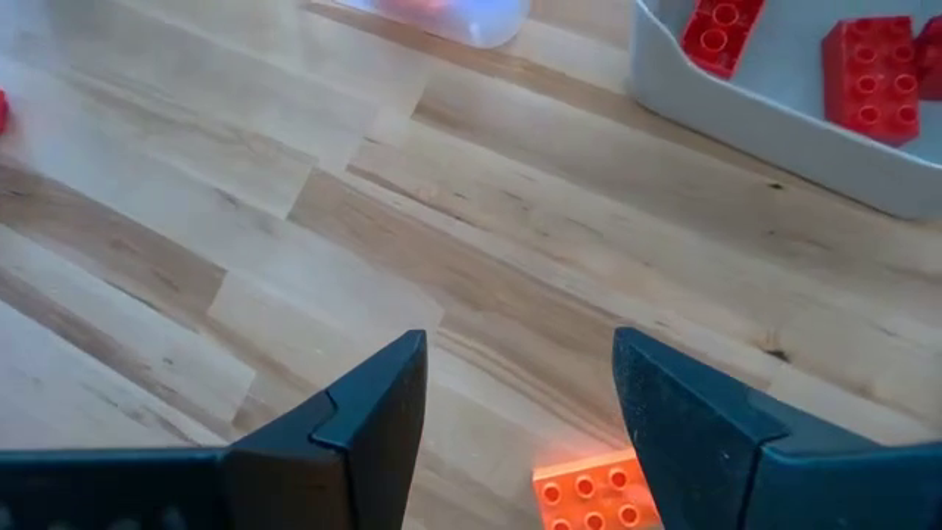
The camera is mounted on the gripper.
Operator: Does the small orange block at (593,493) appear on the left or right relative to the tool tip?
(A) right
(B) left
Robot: A
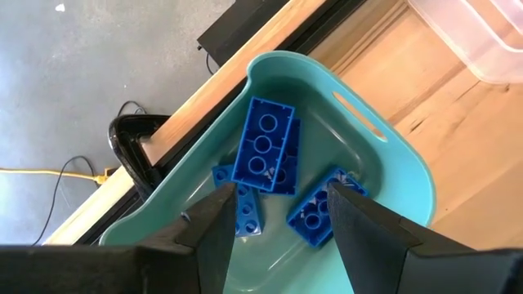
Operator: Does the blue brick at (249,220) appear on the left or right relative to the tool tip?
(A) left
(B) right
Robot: A
